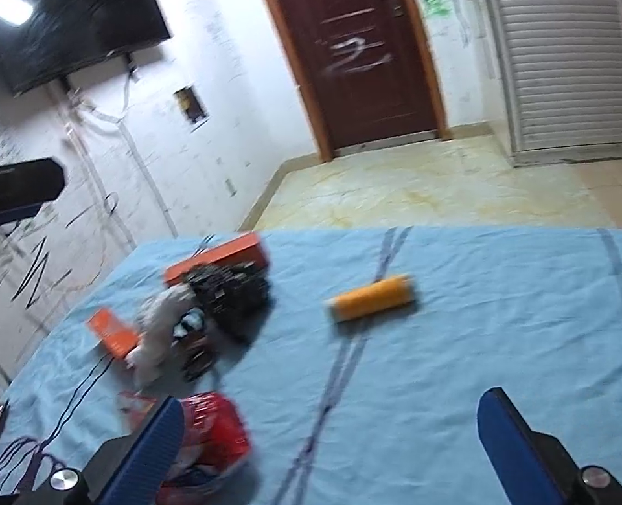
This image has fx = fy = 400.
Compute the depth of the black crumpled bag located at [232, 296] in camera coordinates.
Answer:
264 mm
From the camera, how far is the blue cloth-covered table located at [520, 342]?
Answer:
190 mm
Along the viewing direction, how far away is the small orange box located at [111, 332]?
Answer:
290 mm
